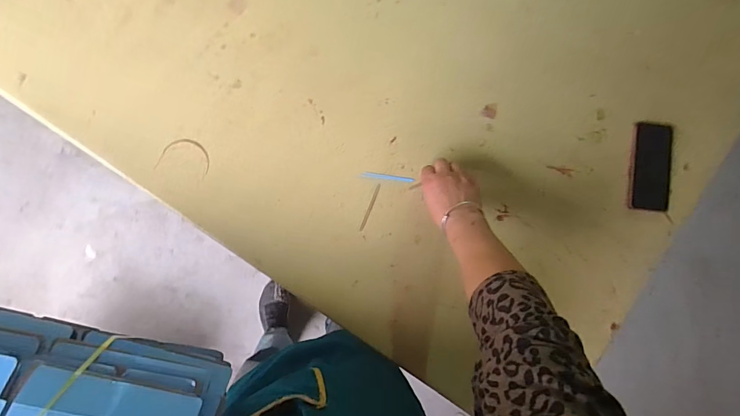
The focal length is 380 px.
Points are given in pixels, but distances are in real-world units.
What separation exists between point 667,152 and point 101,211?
5.101 ft

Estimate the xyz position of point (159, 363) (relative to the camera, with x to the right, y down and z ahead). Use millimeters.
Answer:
(-263, 194, 479)

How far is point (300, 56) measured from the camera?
2.186 ft

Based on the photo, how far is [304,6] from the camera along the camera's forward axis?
2.193 feet

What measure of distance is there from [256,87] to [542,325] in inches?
22.16

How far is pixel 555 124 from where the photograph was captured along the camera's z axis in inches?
28.46

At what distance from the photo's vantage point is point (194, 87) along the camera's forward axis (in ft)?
2.129

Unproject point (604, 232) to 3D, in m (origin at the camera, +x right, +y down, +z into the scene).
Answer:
(0.432, 0.046, 0.708)

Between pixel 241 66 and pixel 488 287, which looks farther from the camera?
pixel 241 66

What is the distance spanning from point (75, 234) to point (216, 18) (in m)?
1.017

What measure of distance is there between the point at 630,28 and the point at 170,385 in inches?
38.02

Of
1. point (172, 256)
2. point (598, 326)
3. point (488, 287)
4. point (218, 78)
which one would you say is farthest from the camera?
point (172, 256)

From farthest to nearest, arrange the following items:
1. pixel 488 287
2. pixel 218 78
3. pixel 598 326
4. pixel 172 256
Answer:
pixel 172 256, pixel 598 326, pixel 218 78, pixel 488 287

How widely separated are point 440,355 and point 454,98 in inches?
18.00

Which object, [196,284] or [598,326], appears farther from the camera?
[196,284]

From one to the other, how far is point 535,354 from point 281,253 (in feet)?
1.505

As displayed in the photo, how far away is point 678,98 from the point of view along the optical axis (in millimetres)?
712

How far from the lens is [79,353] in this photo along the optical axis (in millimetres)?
458

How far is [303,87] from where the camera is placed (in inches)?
26.08

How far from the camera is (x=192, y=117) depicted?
0.649m

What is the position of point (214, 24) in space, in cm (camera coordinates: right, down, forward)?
(-26.5, -31.3, 65.4)

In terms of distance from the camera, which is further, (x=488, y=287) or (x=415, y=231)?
(x=415, y=231)

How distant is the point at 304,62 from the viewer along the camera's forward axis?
666 millimetres
